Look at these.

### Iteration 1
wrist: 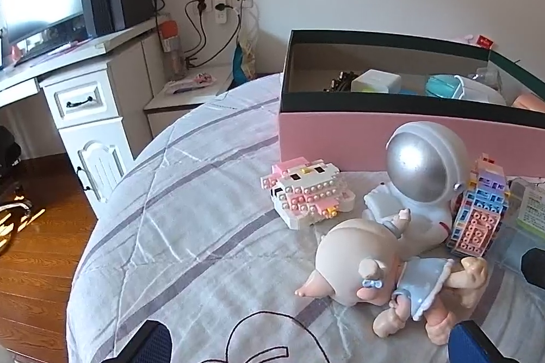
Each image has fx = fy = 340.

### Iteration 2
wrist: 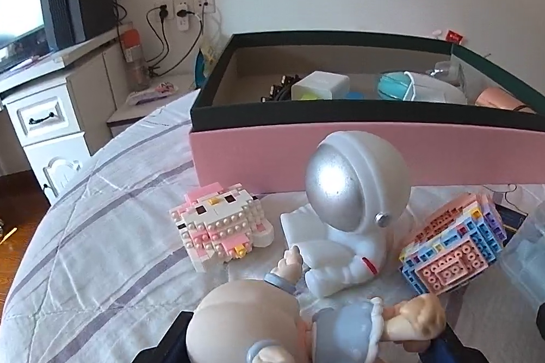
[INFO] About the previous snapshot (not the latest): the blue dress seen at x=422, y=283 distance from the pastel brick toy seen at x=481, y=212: 0.050 m
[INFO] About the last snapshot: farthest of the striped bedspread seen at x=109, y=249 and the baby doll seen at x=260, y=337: the striped bedspread
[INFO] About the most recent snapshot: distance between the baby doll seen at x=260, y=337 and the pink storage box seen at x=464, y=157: 0.180 m
